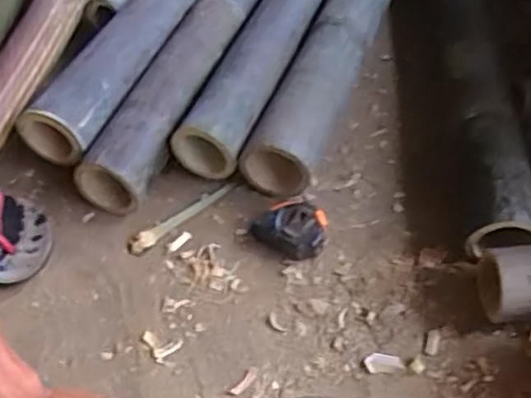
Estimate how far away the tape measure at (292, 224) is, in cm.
69.5
